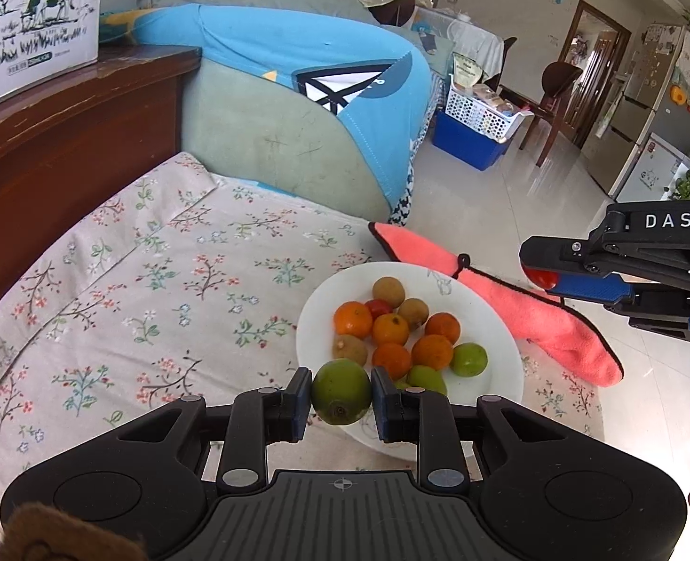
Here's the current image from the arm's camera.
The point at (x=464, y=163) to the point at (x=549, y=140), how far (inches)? 36 in.
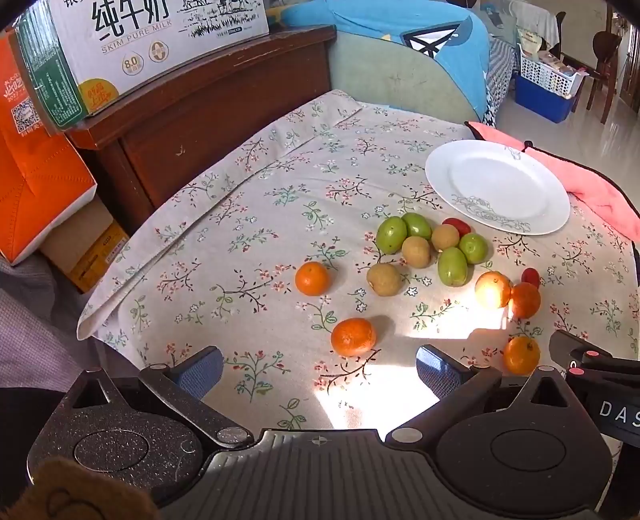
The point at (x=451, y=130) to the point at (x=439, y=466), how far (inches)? 21 in.
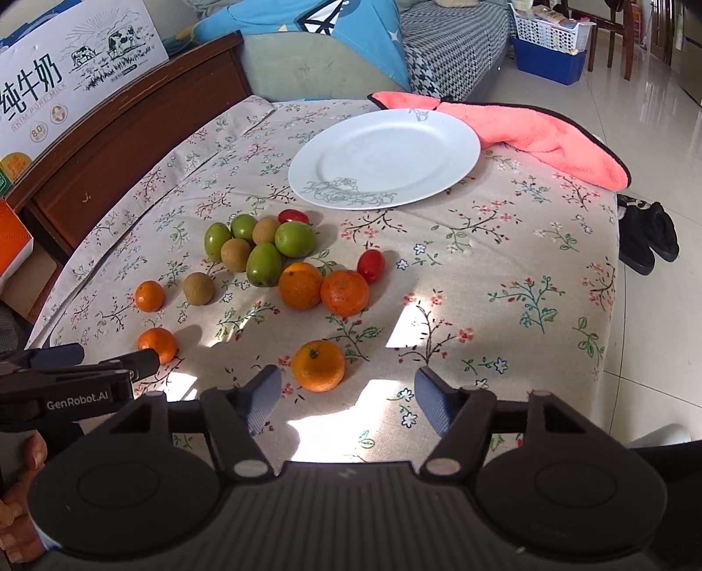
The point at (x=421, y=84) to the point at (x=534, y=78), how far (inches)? 51 in.
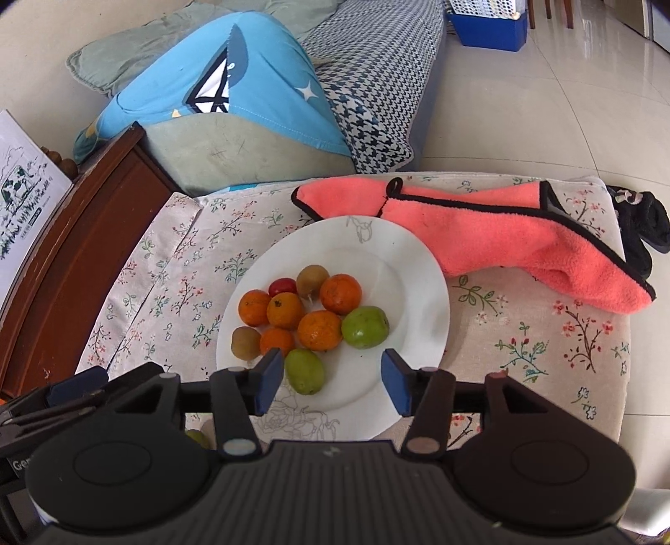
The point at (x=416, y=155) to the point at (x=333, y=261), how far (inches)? 19 in.
